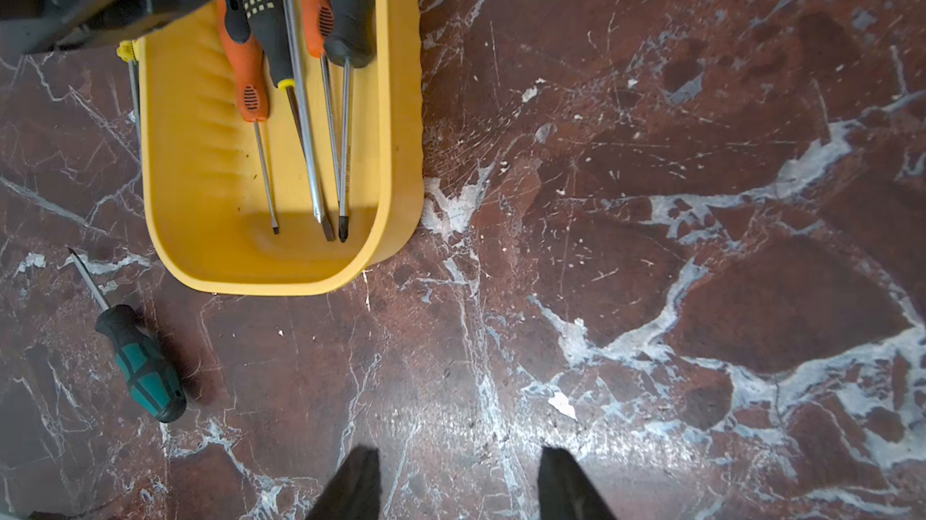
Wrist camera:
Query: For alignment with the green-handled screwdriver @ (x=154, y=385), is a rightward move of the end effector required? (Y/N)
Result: N
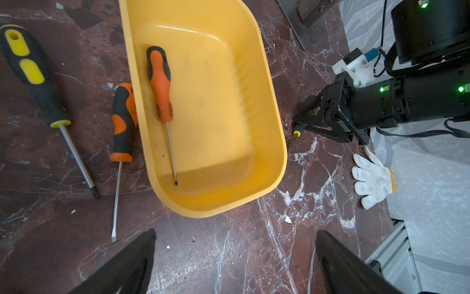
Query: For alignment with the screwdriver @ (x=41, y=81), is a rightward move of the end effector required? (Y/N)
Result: N
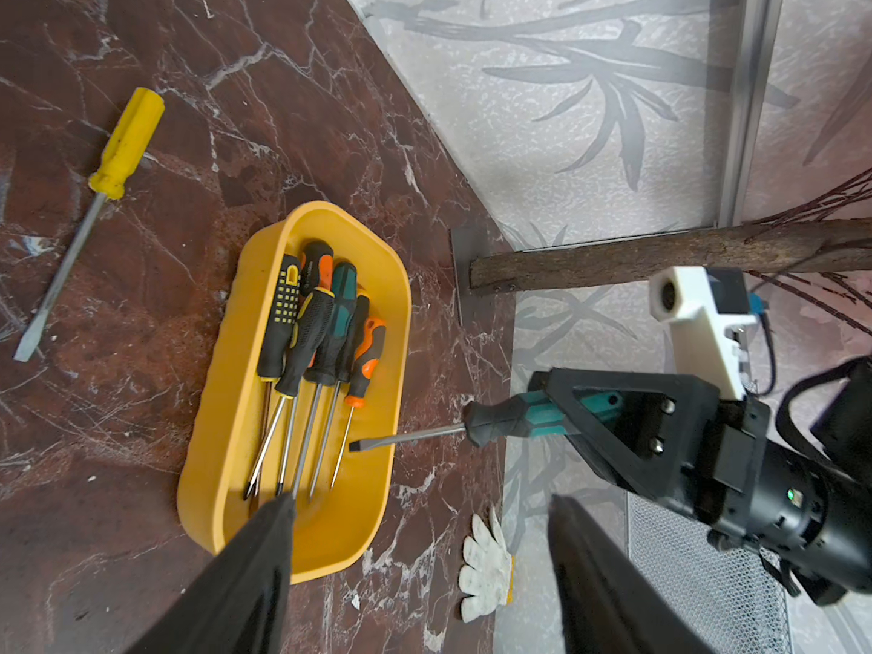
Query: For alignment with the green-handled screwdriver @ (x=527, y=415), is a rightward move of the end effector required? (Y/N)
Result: Y
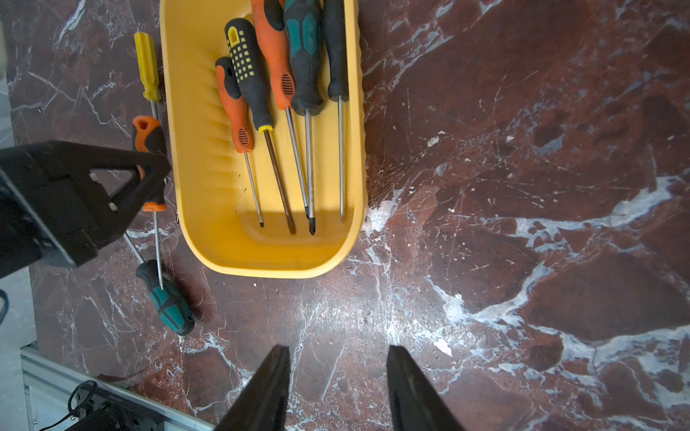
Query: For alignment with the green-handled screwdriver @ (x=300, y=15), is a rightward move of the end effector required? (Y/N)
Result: N
